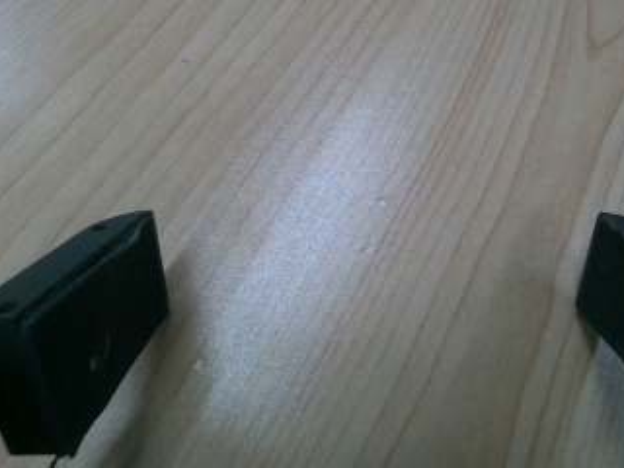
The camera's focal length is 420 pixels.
The distance from the camera to the point at (289, 166) is 11.1cm.
The scene depth at the point at (270, 55) is 12.5cm.
The camera is separated from the point at (599, 129) by 11.0cm.
The point at (203, 250) lies at roughly 10.3cm from the camera.
Relative to the camera, the point at (80, 213) sits at a depth of 10.9cm.
The image puts the point at (324, 351) at a depth of 9.2cm.
In this image, the depth of the point at (190, 166) is roughly 11.2cm.
